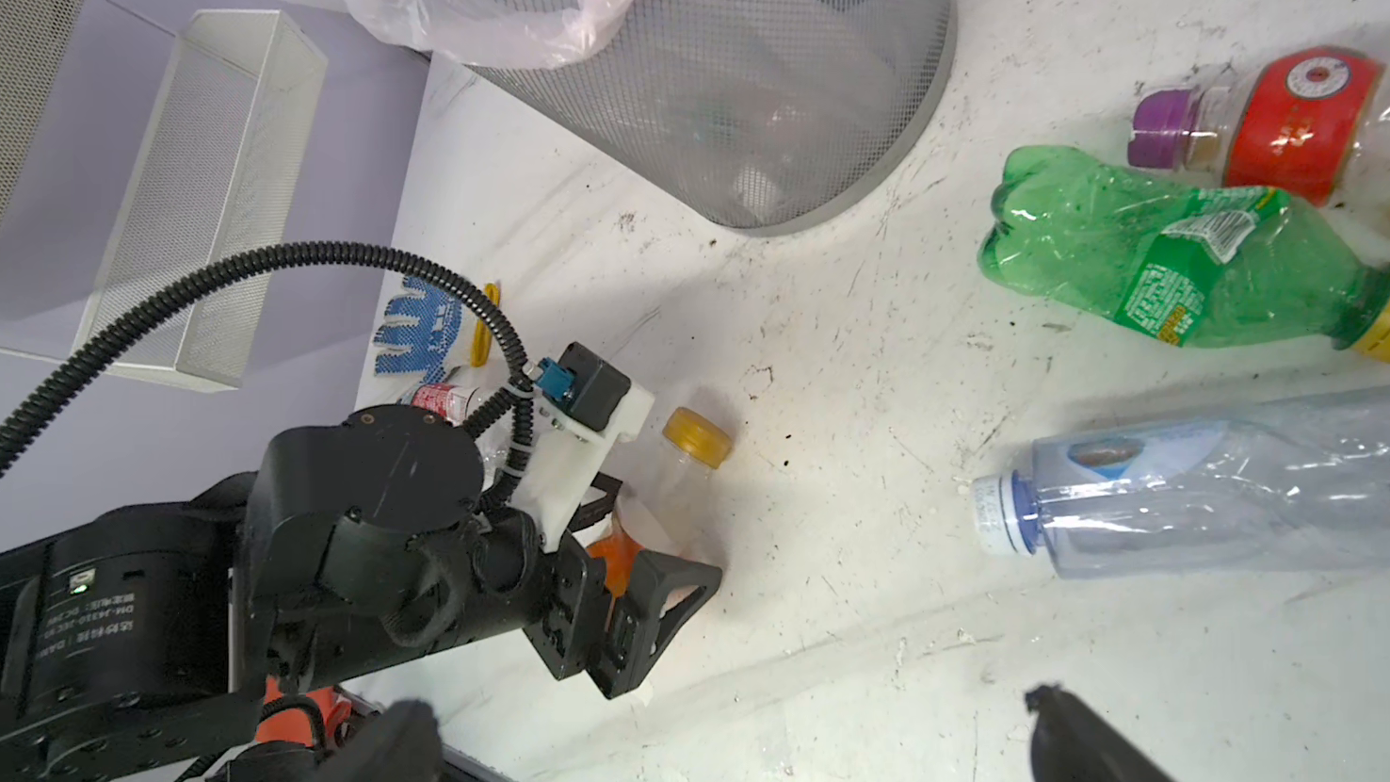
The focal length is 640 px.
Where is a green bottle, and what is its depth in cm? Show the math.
Position in the image: (1197, 267)
Edges: (1201, 346), (1232, 189)
Apparent size = √((1232 - 1201)² + (346 - 189)²) = 160 px
Real size ≈ 6.4 cm
Depth = focal length × real size / apparent size = 640 × 6.4 / 160 = 25.6 cm
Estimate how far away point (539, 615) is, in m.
0.320
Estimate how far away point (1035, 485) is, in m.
0.257
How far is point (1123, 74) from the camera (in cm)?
32.0
